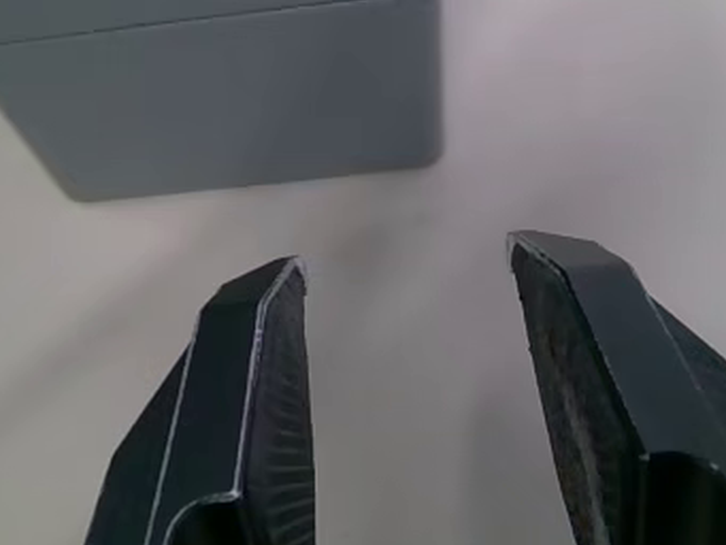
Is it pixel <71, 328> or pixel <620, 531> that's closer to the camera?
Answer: pixel <620, 531>
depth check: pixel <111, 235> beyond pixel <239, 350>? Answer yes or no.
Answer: yes
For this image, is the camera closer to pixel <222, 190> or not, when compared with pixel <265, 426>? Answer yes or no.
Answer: no
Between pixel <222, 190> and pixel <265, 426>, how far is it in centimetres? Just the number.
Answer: 7.8
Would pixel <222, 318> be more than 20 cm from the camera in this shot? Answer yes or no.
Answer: no
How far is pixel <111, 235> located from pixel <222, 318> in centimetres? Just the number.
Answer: 6.6
